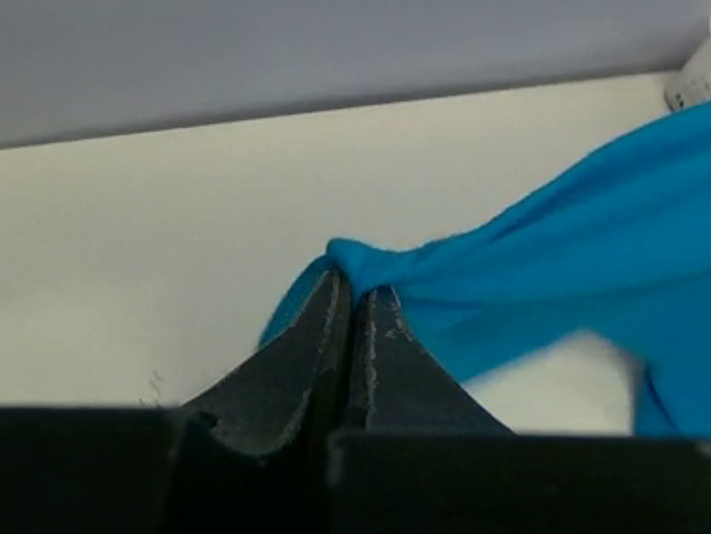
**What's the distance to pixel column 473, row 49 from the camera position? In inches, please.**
22.4 inches.

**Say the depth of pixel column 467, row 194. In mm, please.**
629 millimeters.

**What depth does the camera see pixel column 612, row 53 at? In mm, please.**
704 millimeters.

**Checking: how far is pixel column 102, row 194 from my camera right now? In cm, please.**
49.0 centimeters.

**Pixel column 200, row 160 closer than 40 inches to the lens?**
Yes.

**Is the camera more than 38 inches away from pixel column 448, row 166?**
No.

